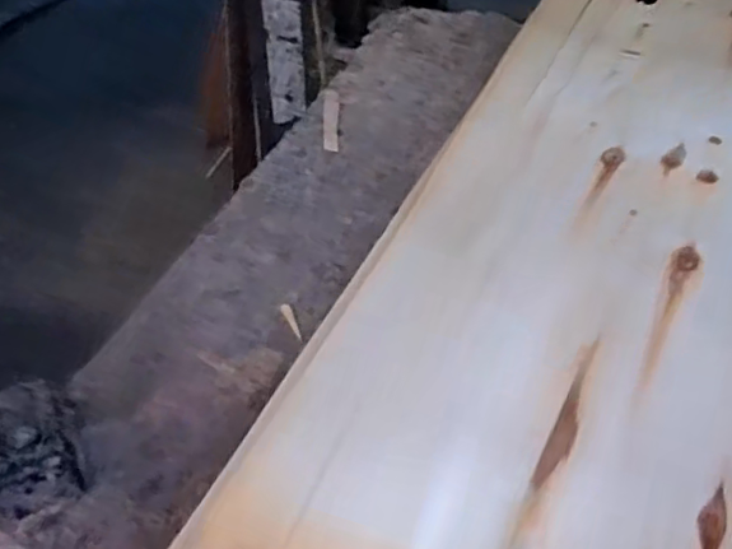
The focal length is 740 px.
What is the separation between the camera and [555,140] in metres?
0.90

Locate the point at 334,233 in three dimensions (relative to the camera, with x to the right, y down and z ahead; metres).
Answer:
(-0.041, -0.051, 0.920)

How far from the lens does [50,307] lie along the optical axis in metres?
2.28

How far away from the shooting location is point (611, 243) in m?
0.75

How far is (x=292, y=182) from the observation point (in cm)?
99.4

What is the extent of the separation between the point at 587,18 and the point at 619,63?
14.8 cm

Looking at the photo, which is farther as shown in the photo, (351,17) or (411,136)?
(351,17)

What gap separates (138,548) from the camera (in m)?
0.65

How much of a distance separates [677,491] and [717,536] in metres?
0.04

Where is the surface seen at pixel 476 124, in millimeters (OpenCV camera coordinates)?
(136, -187, 921)

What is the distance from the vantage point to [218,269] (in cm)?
87.0

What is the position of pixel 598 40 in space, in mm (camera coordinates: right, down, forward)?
(339, -344, 1093)

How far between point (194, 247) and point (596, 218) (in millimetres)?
463

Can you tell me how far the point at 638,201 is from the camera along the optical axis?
2.665ft

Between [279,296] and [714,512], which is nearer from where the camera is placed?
[714,512]

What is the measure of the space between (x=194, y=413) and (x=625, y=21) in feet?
2.87

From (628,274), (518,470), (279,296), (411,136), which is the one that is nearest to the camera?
(518,470)

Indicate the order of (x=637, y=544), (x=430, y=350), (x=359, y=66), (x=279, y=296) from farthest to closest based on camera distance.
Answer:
(x=359, y=66)
(x=279, y=296)
(x=430, y=350)
(x=637, y=544)

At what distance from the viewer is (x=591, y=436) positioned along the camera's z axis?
56.0 centimetres

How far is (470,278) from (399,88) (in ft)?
1.71

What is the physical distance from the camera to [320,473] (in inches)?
21.90

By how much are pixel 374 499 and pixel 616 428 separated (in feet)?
0.62
